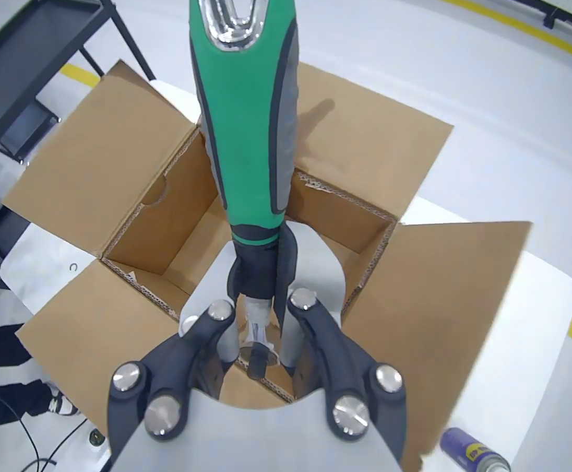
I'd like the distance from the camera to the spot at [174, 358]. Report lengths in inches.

Depth: 2.7 in.

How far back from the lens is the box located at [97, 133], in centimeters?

Maybe 28.3 cm.

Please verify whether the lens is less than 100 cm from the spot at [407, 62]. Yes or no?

no

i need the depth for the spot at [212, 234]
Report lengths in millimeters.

About 464 mm.

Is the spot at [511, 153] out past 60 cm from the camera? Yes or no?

yes

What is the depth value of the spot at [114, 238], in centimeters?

31.2 cm from the camera.

